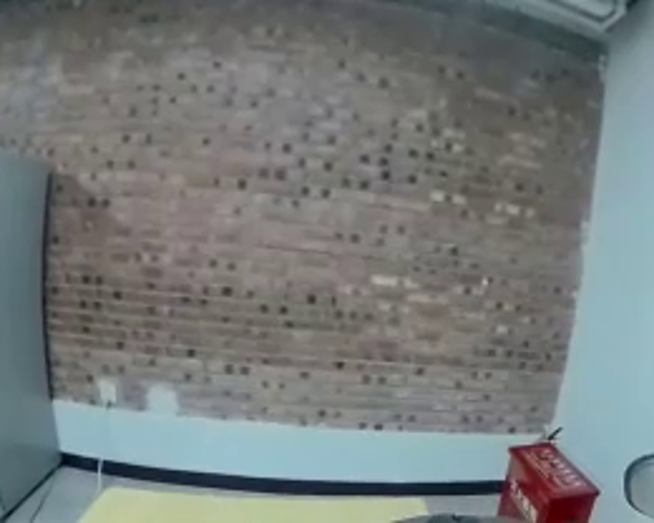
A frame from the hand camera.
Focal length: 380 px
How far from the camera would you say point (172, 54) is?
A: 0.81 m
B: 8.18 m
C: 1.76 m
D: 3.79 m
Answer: C
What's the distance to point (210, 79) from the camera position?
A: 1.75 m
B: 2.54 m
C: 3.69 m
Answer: A
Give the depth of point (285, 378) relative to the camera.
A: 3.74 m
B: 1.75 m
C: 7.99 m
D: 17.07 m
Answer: B
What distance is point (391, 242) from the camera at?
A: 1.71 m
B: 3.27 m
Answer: A
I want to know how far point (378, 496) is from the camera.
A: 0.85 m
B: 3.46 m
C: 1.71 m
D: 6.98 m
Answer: C
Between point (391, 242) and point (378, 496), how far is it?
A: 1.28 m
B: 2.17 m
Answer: A
